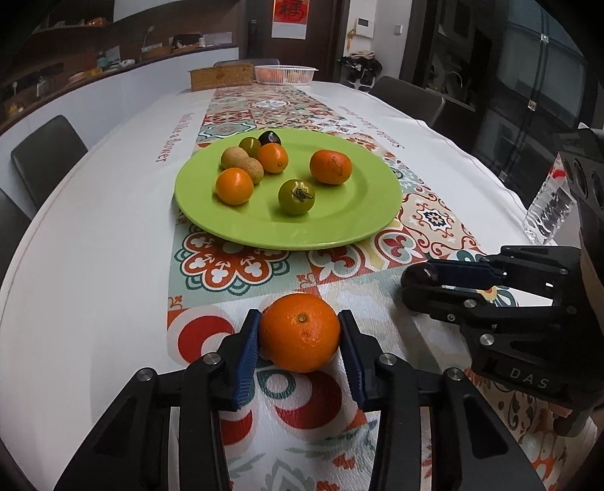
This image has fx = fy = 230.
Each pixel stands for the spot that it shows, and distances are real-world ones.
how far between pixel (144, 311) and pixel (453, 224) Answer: Approximately 28.7 cm
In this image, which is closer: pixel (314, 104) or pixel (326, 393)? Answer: Pixel (326, 393)
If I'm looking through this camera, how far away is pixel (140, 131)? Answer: Approximately 35.4 cm
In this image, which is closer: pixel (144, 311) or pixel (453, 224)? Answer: Pixel (144, 311)
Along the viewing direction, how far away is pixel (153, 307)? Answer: Approximately 12.6 cm
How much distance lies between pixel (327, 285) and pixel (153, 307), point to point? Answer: Approximately 11.5 cm
